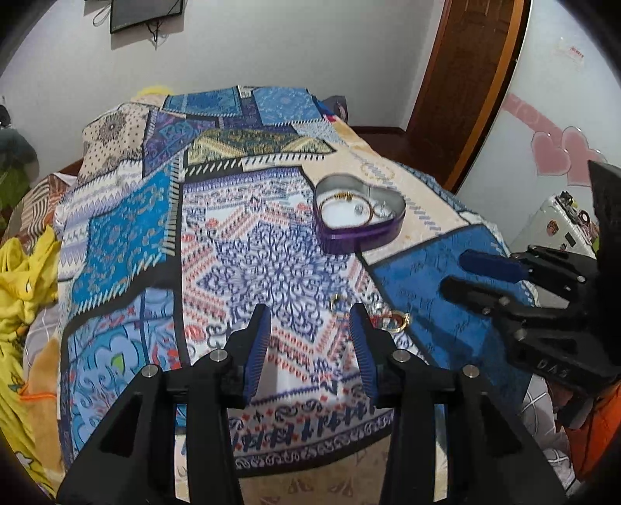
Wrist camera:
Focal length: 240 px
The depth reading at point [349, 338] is 174 millimeters.
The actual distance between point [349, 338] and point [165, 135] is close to 534 millimeters.
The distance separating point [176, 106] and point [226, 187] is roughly 522 millimeters.
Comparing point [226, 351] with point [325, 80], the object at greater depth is point [325, 80].
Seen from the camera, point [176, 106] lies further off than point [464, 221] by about 267 millimeters.
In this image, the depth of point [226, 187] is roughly 287 millimeters.
